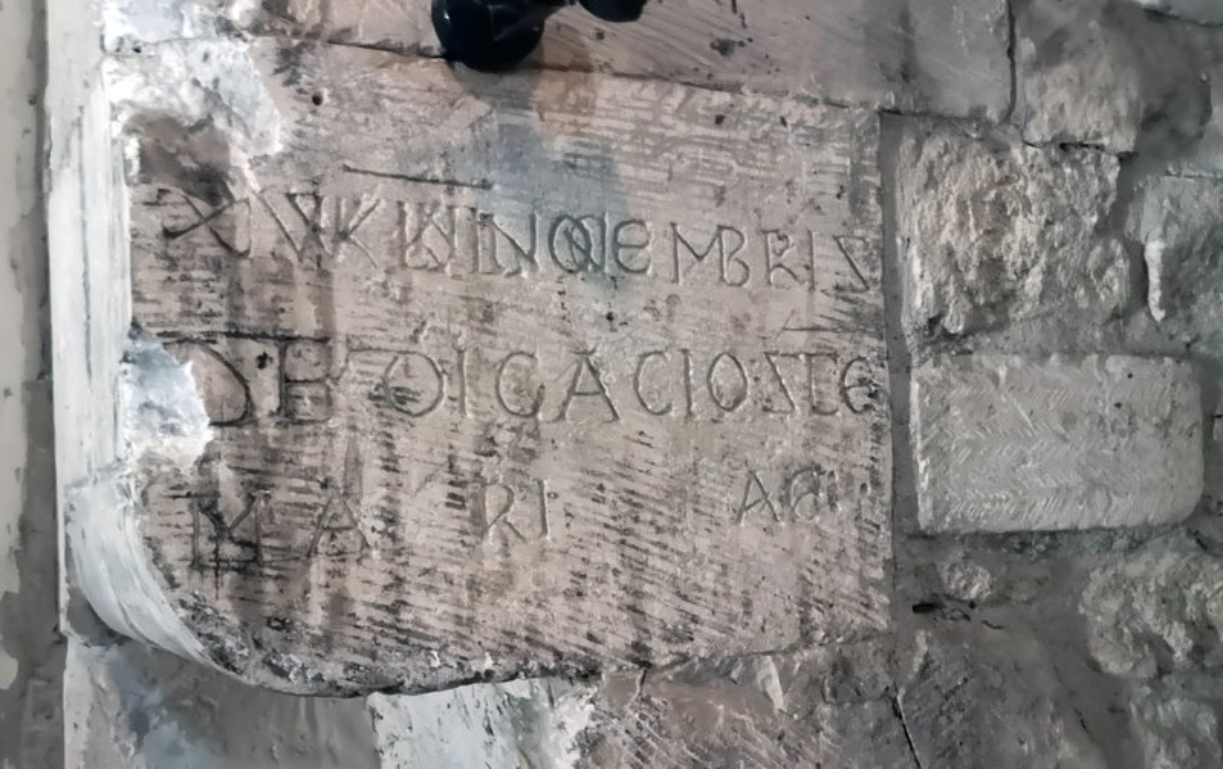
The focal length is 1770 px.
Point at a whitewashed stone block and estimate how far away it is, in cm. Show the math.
Pixel: (499, 376)
Edges: (126, 401), (884, 352)
Apparent size = √((884 − 126)² + (401 − 352)²) = 760 px
Physical size ≈ 50.0 cm
Depth = focal length × physical size / apparent size = 1770 × 50.0 / 760 = 116.4 cm
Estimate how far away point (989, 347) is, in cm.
135.2
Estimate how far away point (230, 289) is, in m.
1.09
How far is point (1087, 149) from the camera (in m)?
1.40
